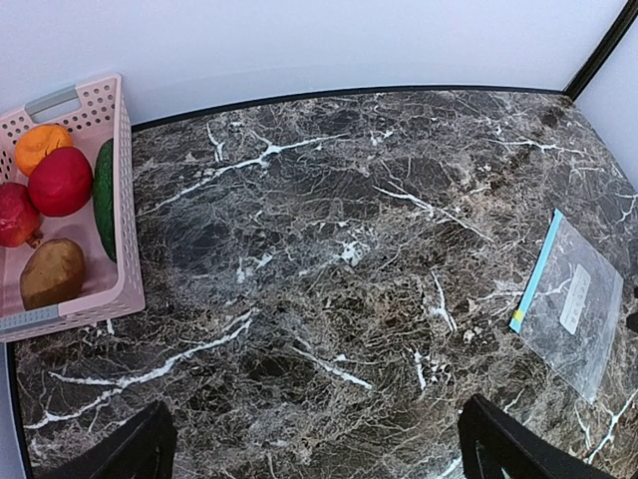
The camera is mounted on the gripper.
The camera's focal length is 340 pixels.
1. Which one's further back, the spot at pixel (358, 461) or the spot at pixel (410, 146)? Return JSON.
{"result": "spot at pixel (410, 146)"}
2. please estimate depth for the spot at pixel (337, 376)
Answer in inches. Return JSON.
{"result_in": 12.0}
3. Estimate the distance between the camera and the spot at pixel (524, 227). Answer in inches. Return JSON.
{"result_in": 16.2}
